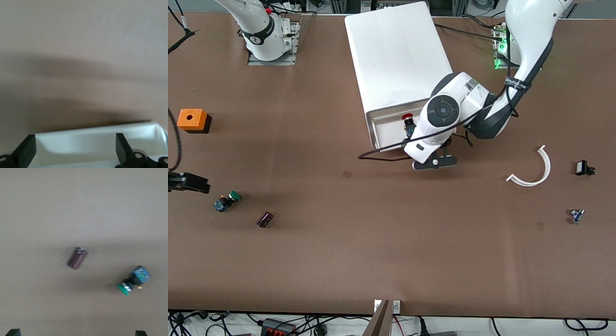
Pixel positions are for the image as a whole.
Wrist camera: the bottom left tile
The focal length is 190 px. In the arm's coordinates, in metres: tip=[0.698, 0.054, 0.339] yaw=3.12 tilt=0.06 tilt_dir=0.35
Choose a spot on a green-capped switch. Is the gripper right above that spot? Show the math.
Green-capped switch: pixel (133, 280)
Going straight down, the gripper lands at: (94, 268)
Error right in the image ≈ 0.097 m
Error up in the image ≈ -0.027 m
Image right, in the arm's axes = (cos(yaw), sin(yaw)) = (cos(3.12), sin(3.12)) = (-1.000, 0.022)
Image up, in the arm's axes = (-sin(yaw), cos(yaw)) = (-0.022, -1.000)
Move = error right × image right + error up × image up = 0.097 × (-1.000, 0.022) + (-0.027) × (-0.022, -1.000) = (-0.096, 0.029) m
Goal = tip + move = (0.698, 0.054) + (-0.096, 0.029) = (0.602, 0.083) m
Distance to move = √((-0.096)² + 0.029²) = 0.100 m
Lined up (within 0.02 m)? 0.100 ≥ 0.02, so no
